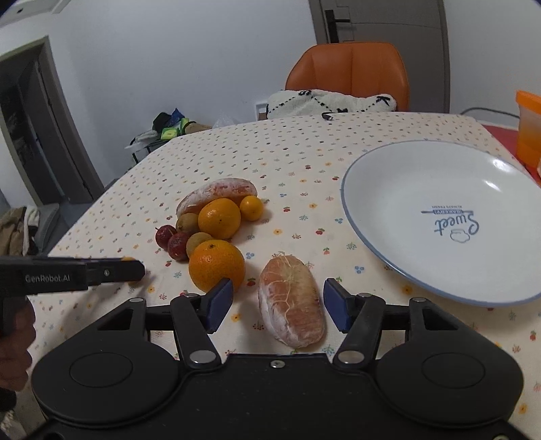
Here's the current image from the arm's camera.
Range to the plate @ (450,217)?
18.7 centimetres

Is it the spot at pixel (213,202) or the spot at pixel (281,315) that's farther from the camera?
the spot at pixel (213,202)

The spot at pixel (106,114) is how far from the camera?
188.2 centimetres

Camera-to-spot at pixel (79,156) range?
202.0 centimetres

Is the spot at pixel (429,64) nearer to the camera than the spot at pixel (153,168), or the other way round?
the spot at pixel (153,168)

